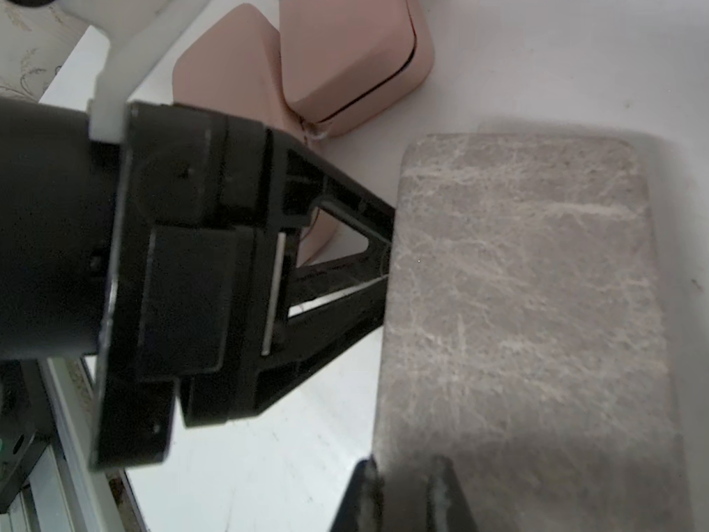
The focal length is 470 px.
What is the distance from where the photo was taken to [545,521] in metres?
0.092

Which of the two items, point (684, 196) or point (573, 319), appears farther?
point (684, 196)

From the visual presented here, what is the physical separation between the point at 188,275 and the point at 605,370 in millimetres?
88

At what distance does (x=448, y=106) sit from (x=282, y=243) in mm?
107

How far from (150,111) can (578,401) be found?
0.334ft

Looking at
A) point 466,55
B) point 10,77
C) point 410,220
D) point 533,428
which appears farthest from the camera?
point 10,77

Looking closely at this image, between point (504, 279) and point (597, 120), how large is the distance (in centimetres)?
7.5

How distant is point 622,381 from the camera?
0.320ft

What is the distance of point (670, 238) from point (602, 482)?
72 mm

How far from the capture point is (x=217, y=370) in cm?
10.2

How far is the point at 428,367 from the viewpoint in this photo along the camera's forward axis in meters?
0.107

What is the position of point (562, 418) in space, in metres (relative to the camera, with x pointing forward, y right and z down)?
(0.098, 0.044, 0.029)

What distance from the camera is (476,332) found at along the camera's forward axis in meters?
0.108

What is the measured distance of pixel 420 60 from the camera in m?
0.189

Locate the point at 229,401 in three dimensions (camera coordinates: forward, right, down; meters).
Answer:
(0.109, -0.027, 0.027)

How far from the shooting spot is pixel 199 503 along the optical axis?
0.688 ft

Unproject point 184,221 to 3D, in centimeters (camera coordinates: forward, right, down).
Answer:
(9.3, -3.2, -0.9)

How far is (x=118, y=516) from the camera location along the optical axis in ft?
0.778

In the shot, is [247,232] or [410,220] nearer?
[247,232]

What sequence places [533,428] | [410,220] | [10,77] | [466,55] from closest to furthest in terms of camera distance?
1. [533,428]
2. [410,220]
3. [466,55]
4. [10,77]

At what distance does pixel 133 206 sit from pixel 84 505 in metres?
0.218

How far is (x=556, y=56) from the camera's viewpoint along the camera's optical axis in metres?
0.162
